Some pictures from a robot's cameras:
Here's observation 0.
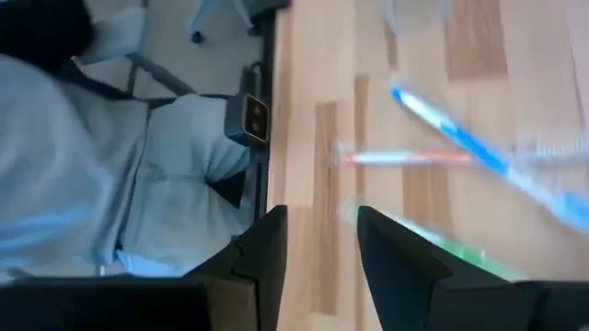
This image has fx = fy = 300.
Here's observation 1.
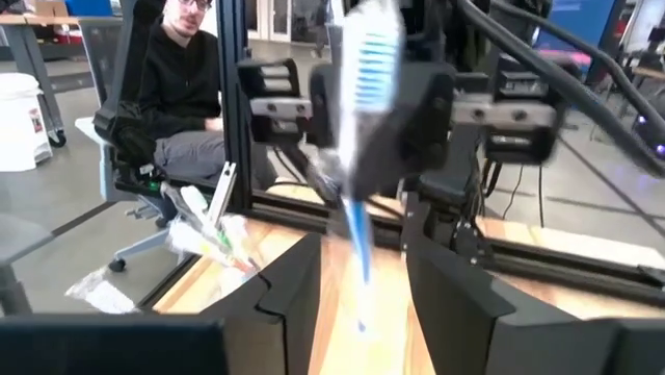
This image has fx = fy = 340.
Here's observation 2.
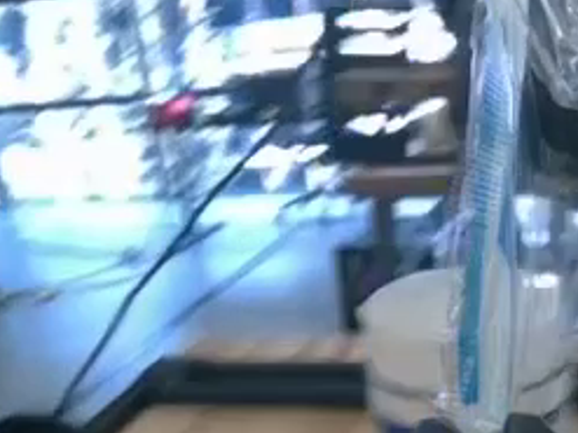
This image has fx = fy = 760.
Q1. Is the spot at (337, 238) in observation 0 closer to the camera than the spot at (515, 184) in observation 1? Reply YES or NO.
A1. YES

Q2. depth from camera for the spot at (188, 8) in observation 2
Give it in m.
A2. 4.649

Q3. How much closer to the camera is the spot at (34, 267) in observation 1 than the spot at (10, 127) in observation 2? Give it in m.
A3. 3.577

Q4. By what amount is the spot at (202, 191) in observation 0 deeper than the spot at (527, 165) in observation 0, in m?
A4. 0.425

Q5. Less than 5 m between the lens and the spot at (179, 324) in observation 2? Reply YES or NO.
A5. YES

